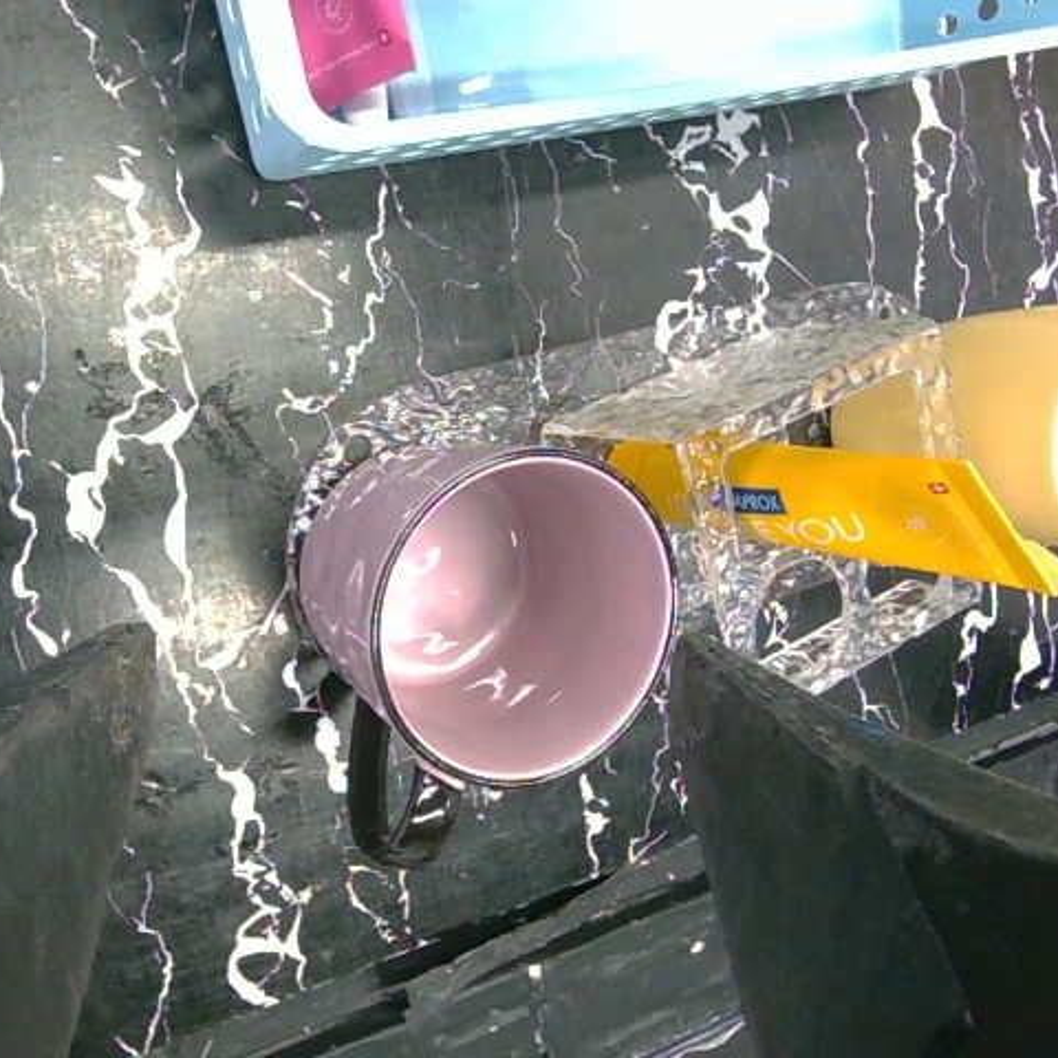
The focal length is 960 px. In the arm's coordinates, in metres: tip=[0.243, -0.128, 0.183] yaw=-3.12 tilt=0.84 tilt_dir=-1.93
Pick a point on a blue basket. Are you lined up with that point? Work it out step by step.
Blue basket: pixel (327, 137)
Spot straight below the gripper: (215, 536)
Gap right in the image ~ 0.011 m
Gap up in the image ~ 0.101 m
Image right, in the arm's axes = (cos(yaw), sin(yaw)) = (cos(-3.12), sin(-3.12)) = (-1.000, -0.022)
Image up, in the arm's axes = (-sin(yaw), cos(yaw)) = (0.022, -1.000)
Move = gap right * image right + gap up * image up = 0.011 * (-1.000, -0.022) + 0.101 * (0.022, -1.000) = (-0.009, -0.101) m
Goal = tip + move = (0.243, -0.128) + (-0.009, -0.101) = (0.234, -0.229) m
Length of the move = sqrt((-0.009)**2 + (-0.101)**2) = 0.101 m
Lined up (within 0.02 m)? 0.101 >= 0.02, so no
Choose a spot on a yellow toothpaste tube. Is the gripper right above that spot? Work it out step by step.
Yellow toothpaste tube: pixel (904, 512)
Spot straight below the gripper: (215, 536)
Gap right in the image ~ 0.143 m
Gap up in the image ~ 0.015 m
Image right, in the arm's axes = (cos(yaw), sin(yaw)) = (cos(-3.12), sin(-3.12)) = (-1.000, -0.022)
Image up, in the arm's axes = (-sin(yaw), cos(yaw)) = (0.022, -1.000)
Move = gap right * image right + gap up * image up = 0.143 * (-1.000, -0.022) + 0.015 * (0.022, -1.000) = (-0.143, -0.018) m
Goal = tip + move = (0.243, -0.128) + (-0.143, -0.018) = (0.100, -0.146) m
Length of the move = sqrt((-0.143)**2 + (-0.018)**2) = 0.144 m
Lined up (within 0.02 m)? 0.144 >= 0.02, so no
